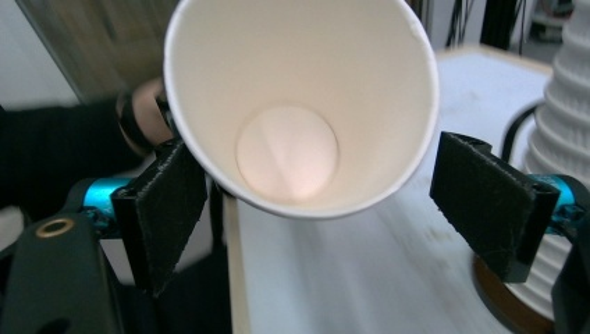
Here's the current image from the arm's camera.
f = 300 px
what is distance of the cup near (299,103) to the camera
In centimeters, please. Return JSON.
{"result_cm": 13.2}
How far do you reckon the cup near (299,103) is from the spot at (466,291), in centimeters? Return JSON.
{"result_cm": 19.8}
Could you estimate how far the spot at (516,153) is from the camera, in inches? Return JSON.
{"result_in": 13.3}
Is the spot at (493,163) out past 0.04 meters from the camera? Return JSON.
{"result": true}
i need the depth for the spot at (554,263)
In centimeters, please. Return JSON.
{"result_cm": 17.1}
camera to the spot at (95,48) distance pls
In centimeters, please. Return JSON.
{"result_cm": 191.9}
